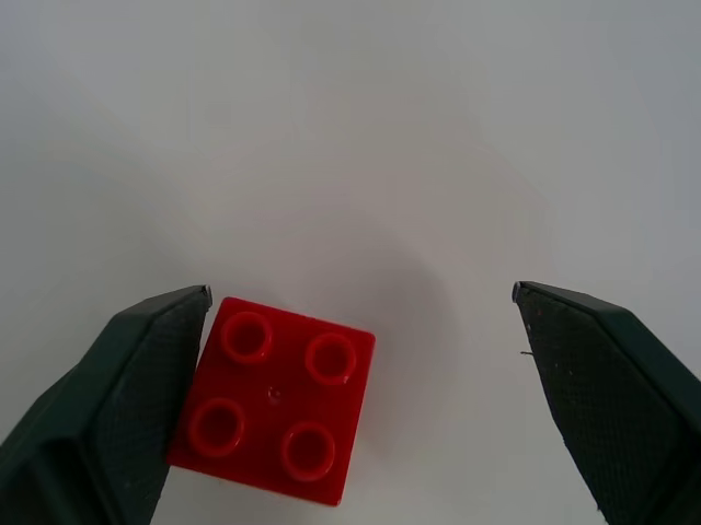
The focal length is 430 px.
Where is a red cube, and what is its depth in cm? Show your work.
Pixel: (271, 412)
Endpoints: (252, 484), (296, 314)
Size in pixels = sqrt((296 - 252)^2 + (484 - 314)^2) = 176 px
Real size: about 3.3 cm
Distance from the camera = focal length * real size / size in pixels = 430 * 3.3 / 176 = 8.1 cm
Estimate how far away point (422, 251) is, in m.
0.126
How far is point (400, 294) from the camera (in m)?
0.118
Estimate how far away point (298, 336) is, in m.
0.088
